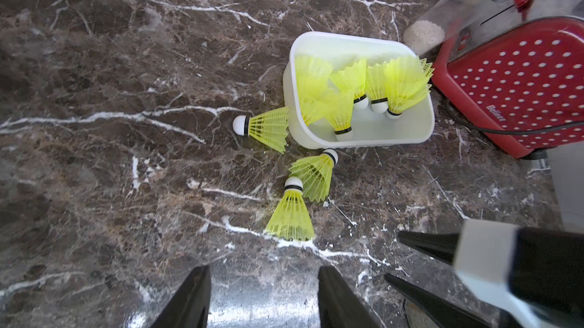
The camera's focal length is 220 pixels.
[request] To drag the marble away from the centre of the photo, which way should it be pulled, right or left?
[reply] left
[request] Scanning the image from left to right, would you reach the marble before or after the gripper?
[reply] before
